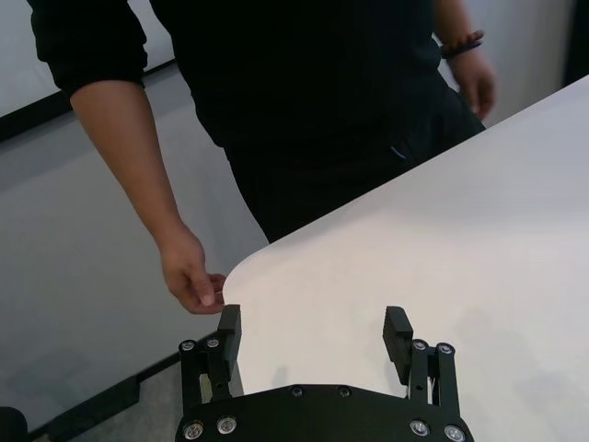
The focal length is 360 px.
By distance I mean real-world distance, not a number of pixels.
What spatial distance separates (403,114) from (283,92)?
161mm

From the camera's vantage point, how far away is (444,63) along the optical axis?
50.37 inches

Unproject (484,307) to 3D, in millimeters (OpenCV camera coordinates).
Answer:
(135, 57, 250)

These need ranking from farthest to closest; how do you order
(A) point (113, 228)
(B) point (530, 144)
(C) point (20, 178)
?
(A) point (113, 228) → (C) point (20, 178) → (B) point (530, 144)

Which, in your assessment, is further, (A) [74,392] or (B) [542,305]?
(A) [74,392]

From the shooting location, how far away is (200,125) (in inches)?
46.43

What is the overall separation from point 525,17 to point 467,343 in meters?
1.592

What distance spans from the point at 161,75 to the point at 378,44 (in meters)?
0.872

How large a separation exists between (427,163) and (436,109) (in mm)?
118

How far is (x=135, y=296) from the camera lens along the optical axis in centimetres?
134.2

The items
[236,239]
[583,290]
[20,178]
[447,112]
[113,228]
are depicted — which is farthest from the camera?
[236,239]

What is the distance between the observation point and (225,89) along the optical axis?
0.438m

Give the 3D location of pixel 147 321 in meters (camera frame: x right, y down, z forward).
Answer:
(-0.557, 0.379, 1.404)

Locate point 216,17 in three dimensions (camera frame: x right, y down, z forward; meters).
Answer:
(-0.080, -0.223, 0.387)

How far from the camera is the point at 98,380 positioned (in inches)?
56.54

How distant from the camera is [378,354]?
0.253 meters

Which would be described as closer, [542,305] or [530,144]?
[542,305]

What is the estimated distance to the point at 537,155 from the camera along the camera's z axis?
0.373m

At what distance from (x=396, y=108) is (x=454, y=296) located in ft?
0.910

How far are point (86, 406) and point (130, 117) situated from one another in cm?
144.2

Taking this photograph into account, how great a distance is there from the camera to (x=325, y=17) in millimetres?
378

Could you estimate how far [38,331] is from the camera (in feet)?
4.176
